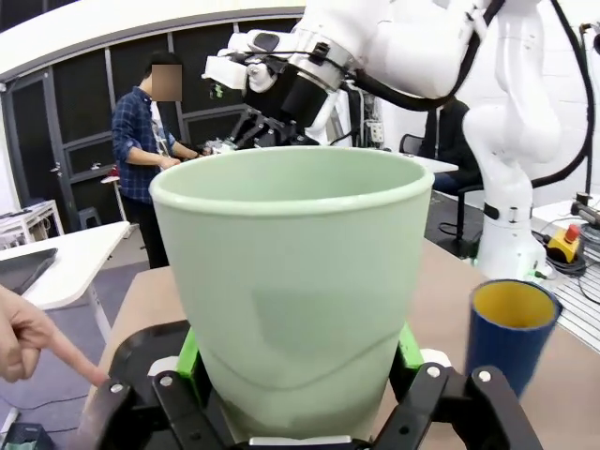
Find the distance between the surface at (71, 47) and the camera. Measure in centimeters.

~338.8 cm.

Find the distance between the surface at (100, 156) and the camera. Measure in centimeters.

~420.4 cm.

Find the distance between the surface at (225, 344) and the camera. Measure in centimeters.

~8.5 cm.

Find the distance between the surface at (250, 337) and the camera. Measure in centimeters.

~8.0 cm.

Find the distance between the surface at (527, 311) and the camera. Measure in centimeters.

~25.0 cm.

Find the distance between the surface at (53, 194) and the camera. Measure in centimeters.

~413.0 cm.

